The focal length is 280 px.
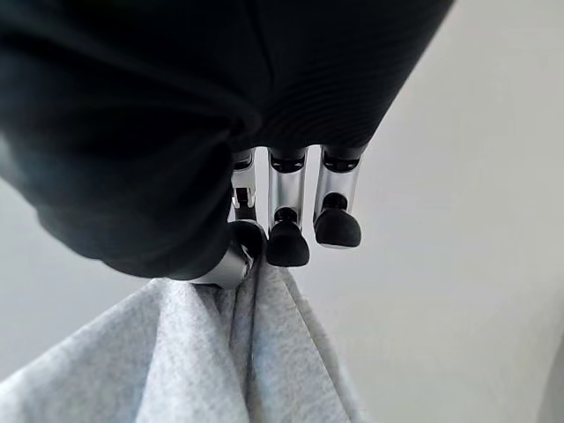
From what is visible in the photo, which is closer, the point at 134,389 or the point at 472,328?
the point at 134,389

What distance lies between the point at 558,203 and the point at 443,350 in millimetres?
289

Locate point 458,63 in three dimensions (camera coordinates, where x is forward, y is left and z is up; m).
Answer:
(0.414, -0.283, 0.240)

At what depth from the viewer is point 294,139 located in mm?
90

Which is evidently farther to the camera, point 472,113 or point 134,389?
point 472,113

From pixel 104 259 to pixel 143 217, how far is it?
0.061ft

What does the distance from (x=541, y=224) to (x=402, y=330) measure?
271mm

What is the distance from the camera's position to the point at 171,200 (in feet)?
0.202

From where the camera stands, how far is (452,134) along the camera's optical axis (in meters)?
0.423

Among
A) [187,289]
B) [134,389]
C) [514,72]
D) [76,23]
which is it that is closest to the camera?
[76,23]

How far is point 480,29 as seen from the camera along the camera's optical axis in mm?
410

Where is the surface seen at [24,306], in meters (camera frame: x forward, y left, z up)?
(0.485, 0.426, -0.142)

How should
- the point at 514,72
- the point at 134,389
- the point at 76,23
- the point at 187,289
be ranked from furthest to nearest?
the point at 514,72, the point at 187,289, the point at 134,389, the point at 76,23

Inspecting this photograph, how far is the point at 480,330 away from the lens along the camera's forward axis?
1.474ft

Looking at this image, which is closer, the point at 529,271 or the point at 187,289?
the point at 187,289

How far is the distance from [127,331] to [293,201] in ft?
0.325

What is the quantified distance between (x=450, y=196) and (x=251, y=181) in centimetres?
40.9

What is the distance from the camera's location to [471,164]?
1.403 feet

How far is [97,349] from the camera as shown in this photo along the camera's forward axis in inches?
2.93

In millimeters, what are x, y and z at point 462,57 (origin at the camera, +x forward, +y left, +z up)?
(414, -288, 249)

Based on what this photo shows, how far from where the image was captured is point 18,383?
0.068 m

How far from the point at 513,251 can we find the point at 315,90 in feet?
1.751

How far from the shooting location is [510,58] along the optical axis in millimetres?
406
